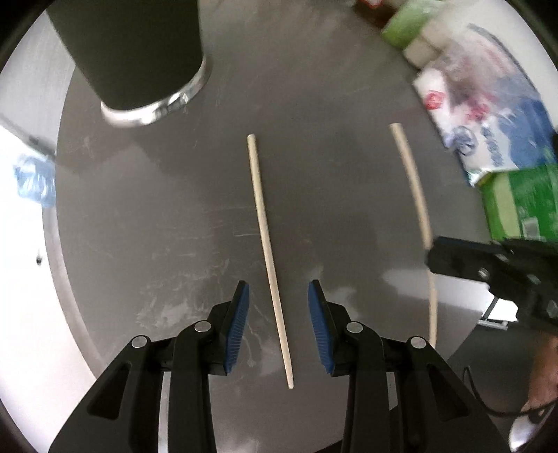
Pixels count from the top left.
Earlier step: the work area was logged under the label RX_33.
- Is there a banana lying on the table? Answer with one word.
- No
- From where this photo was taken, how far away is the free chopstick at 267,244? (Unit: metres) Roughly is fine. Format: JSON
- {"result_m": 0.15}
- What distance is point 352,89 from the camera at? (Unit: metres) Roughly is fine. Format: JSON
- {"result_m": 0.18}
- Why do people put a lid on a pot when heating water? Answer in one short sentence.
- A lid keeps heat in, so the water boils sooner.
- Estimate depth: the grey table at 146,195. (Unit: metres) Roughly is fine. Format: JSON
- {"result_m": 0.14}
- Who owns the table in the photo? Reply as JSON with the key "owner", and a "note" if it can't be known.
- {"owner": null, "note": "The photo does not show who owns the table."}
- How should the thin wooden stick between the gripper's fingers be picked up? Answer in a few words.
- Gently, near its middle
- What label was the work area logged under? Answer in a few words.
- It was RX_33
